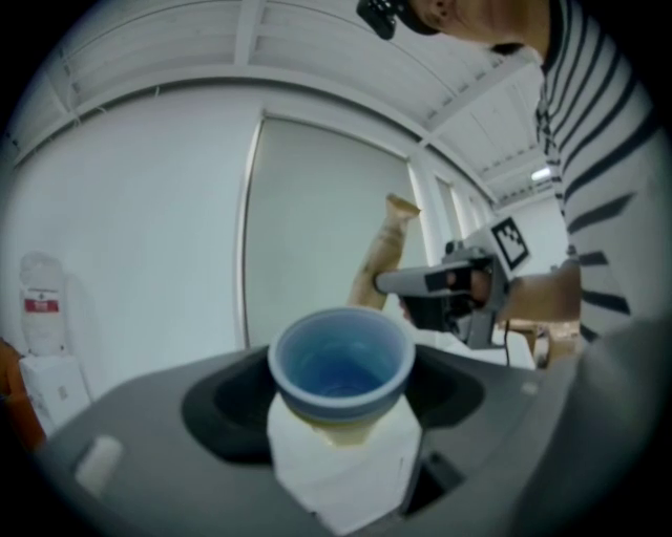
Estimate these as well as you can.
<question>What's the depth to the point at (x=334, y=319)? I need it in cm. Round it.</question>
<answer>10</answer>
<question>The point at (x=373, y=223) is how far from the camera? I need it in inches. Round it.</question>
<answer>45</answer>
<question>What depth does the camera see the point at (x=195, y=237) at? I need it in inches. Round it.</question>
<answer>21</answer>
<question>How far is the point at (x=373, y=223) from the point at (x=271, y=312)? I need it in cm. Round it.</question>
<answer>91</answer>
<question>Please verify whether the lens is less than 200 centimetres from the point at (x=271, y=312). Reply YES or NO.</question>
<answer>YES</answer>
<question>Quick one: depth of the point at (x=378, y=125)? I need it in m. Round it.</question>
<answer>1.16</answer>
